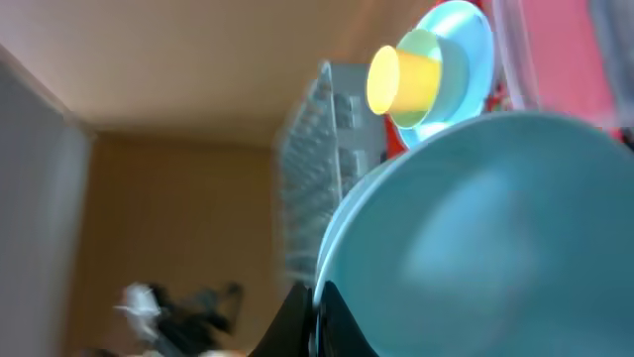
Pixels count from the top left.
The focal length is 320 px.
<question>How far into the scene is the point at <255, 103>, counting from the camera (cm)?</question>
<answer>Close to 78.0 cm.</answer>
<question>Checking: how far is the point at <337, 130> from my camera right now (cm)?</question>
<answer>Roughly 51.4 cm.</answer>
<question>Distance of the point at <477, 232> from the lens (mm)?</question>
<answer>I'd say 129 mm.</answer>
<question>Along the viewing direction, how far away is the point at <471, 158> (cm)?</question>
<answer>I'd estimate 11.2 cm.</answer>
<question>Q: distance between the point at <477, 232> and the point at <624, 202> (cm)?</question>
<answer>Roughly 4.6 cm in a straight line.</answer>
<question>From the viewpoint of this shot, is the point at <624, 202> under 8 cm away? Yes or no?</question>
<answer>no</answer>
